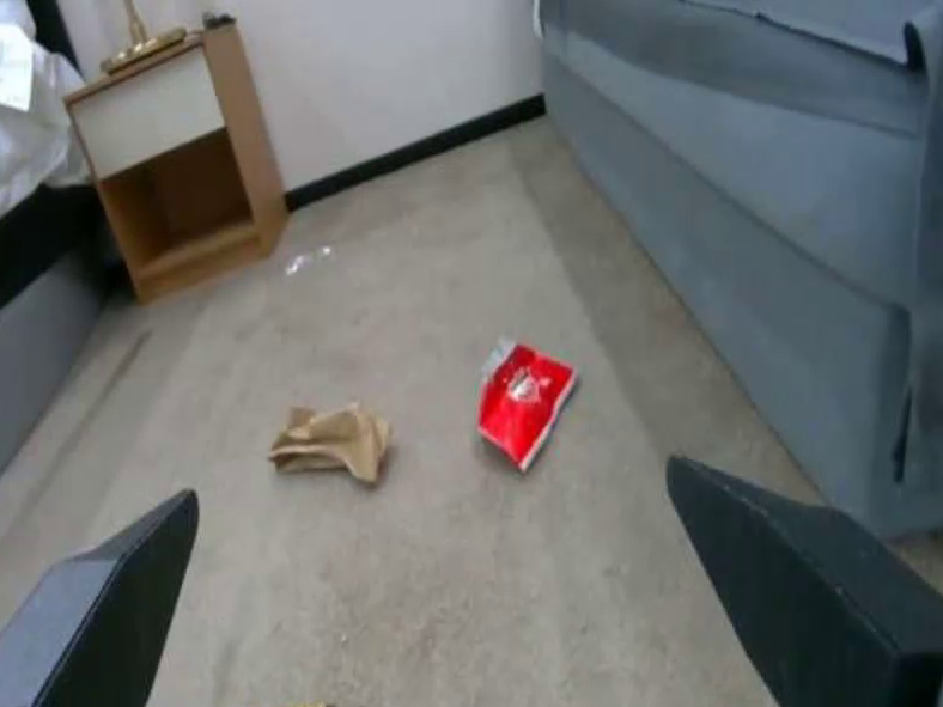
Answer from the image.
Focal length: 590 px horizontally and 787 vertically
Give your best guess for how wide the red packet is.
(1) 3.7 in (2) 1.9 in (3) 7.3 in (4) 1.0 in
Answer: 1
What distance separates the tan paper from the camera?
(1) 9.6 in (2) 17.0 in (3) 30.1 in
Answer: 3
